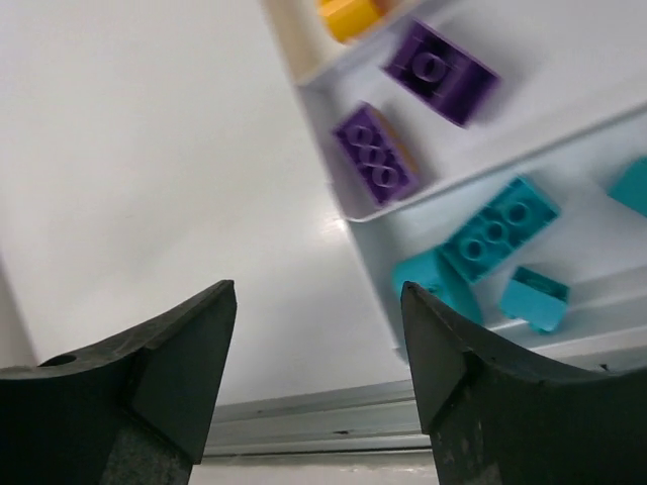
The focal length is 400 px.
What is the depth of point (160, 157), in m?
0.414
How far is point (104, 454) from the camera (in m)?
0.068
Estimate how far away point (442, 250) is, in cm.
24.7
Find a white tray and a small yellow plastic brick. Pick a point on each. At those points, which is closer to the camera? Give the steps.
White tray: pixel (569, 58), depth: about 21.0 cm
Small yellow plastic brick: pixel (349, 19), depth: about 23.9 cm
Comparison: 21.0 < 23.9
Closer to the camera: white tray
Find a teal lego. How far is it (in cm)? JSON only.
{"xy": [533, 298], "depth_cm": 21.4}
